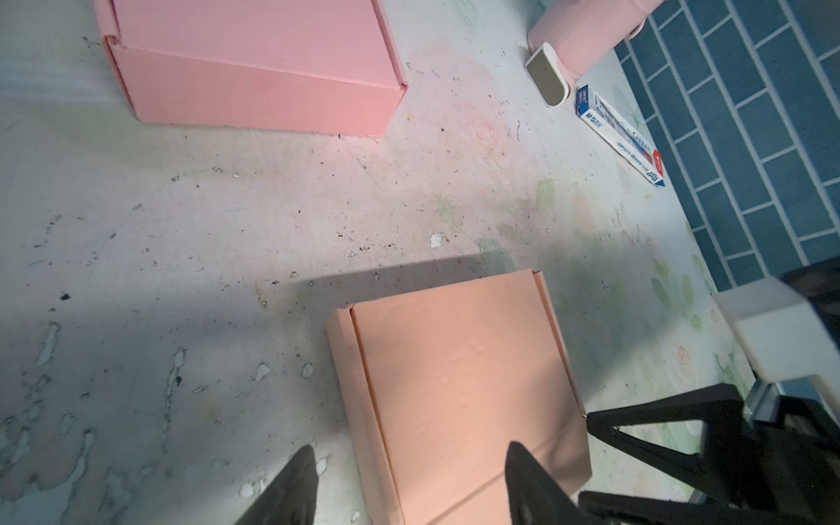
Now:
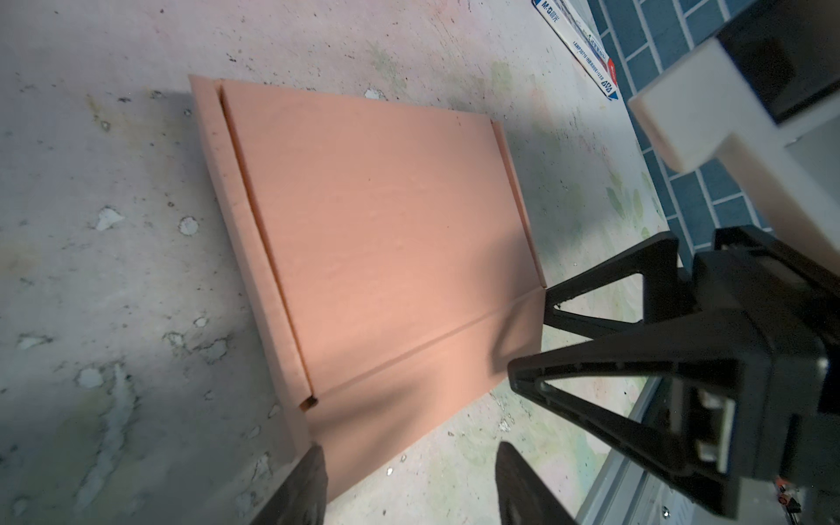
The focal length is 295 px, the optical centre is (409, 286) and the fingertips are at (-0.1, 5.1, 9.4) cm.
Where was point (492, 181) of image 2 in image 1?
[534, 326]
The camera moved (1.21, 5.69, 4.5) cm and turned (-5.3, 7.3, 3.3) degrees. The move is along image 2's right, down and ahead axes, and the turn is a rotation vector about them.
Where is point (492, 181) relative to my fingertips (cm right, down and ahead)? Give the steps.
Match in image 1: (534, 326)
Lens distortion: small, but non-square pixels can throw off triangulation
Estimated depth ≈ 17.2 cm
Right of the camera ≈ 4.9 cm
Down from the camera ≈ -5.7 cm
Offset = (right, down, depth) - fingertips = (4.9, -5.7, 17.2) - (-0.1, 5.1, 9.4) = (5.0, -10.8, 7.8) cm
Between the fingers? no
